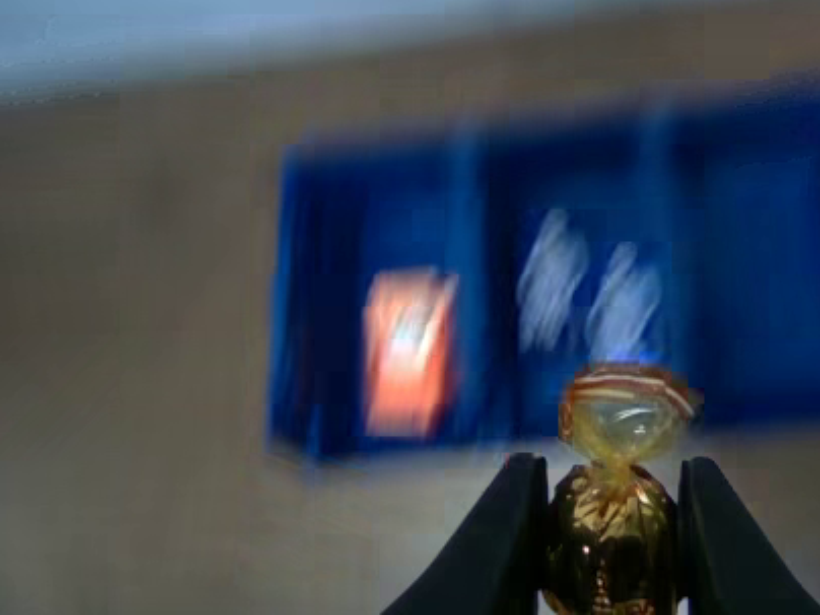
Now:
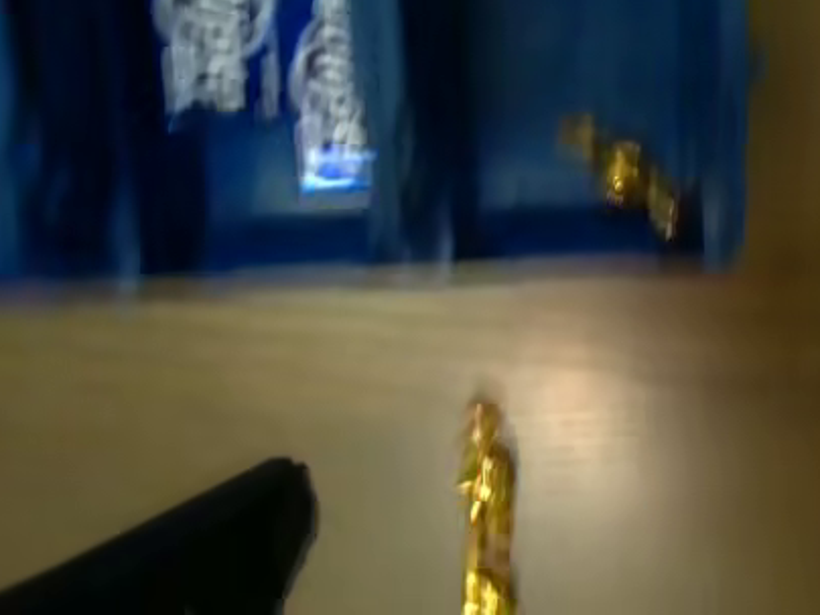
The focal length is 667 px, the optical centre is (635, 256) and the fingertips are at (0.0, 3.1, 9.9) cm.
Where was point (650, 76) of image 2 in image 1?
out of view
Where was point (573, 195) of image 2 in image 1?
[781, 378]
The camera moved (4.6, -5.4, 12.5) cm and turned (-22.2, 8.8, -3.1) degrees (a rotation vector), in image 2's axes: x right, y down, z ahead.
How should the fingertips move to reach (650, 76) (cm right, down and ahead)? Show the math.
Same point in image 1: out of view, so can't triangulate
Depth by eye ~ 25.3 cm
Right of the camera = (x - centre x) * depth / focal length = (650 - 635) * 25.3 / 667 = 0.6 cm
Down from the camera = (y - centre y) * depth / focal length = (76 - 256) * 25.3 / 667 = -6.8 cm
Offset = (right, down, depth) - fingertips = (0.6, -6.8, 25.3) - (0.0, 3.1, 9.9) = (0.6, -9.9, 15.4) cm
Would the fingertips close on that exact spot? no
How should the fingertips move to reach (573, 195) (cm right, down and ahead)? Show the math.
Same point in image 1: (781, 378)
Lens distortion: small
Without the rotation = (781, 378) rotated by (22.2, -8.8, 3.1) degrees = (676, 121)
Shift in x = 676 - 573 = 103 px
Pixels from centre = 676 - 635 = 41 px
Depth = (focal length * move right - pixels from centre * move ahead) / shift = (667 * 4.6 - 41 * 12.5) / 103 = (3068.2 - 512.5) / 103 = 2555.7 / 103 = 24.8 cm
Right of the camera = (x - centre x) * depth / focal length = (573 - 635) * 24.8 / 667 = -2.3 cm
Down from the camera = (y - centre y) * depth / focal length = (195 - 256) * 24.8 / 667 = -2.3 cm
Offset = (right, down, depth) - fingertips = (-2.3, -2.3, 24.8) - (0.0, 3.1, 9.9) = (-2.3, -5.4, 14.9) cm
Would the fingertips close on that exact spot? no
